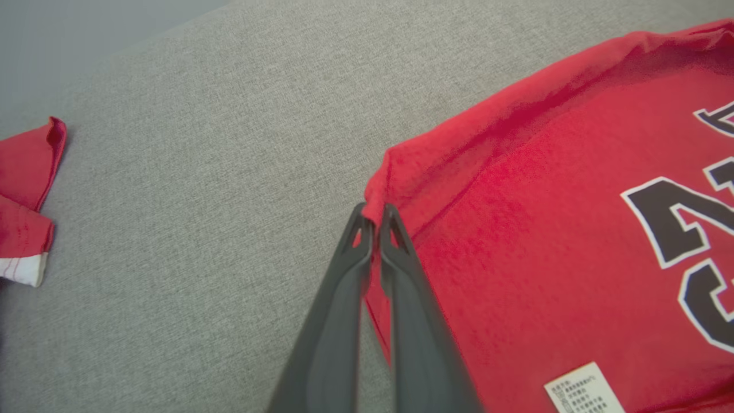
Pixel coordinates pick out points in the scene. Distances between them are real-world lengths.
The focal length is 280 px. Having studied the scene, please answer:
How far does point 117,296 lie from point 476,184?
216mm

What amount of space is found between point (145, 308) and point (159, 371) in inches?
1.36

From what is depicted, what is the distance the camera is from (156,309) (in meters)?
0.150

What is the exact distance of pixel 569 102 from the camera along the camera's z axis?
0.555 feet

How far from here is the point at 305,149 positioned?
176 mm

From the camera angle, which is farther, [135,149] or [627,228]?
[135,149]

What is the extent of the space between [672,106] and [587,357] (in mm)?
163

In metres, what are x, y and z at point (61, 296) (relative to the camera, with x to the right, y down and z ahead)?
(-0.185, 0.061, 0.159)

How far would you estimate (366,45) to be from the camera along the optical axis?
0.673 ft

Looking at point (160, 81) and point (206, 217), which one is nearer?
point (206, 217)

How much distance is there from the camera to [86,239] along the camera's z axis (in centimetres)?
17.1

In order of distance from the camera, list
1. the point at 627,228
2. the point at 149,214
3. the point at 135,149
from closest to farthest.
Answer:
the point at 627,228
the point at 149,214
the point at 135,149

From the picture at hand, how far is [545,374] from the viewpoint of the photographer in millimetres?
126

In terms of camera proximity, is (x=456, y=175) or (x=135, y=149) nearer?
(x=456, y=175)

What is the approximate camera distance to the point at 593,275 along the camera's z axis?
138mm

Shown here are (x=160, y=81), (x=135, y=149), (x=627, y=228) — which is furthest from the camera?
(x=160, y=81)

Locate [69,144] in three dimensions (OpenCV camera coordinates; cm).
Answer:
(-22.9, -4.0, 20.4)

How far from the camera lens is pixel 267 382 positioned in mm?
134

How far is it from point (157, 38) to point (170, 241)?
0.686 ft

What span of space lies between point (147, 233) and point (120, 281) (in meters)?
0.031

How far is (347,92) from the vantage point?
19.0 cm

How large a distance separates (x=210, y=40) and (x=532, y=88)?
0.823ft

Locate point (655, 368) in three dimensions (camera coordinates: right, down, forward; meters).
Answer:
(0.136, 0.082, 0.122)
